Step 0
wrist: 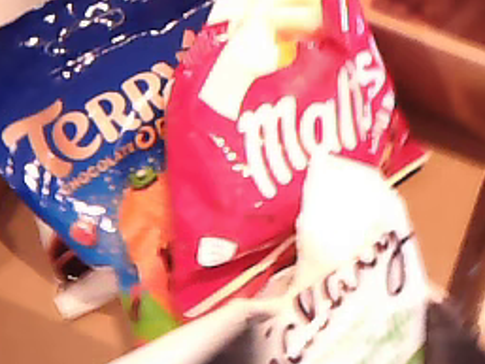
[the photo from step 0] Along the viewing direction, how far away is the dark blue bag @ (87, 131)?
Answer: 30.0 cm
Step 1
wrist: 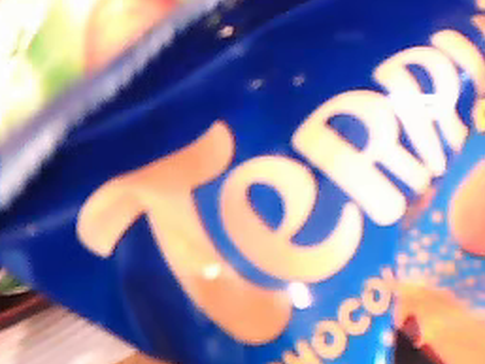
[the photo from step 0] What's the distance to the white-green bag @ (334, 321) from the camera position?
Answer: 25.6 cm
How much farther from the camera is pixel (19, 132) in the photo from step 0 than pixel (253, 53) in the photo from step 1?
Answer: 20.4 cm
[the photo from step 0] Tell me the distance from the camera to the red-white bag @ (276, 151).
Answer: 27.4 cm
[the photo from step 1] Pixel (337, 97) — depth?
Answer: 9.5 cm
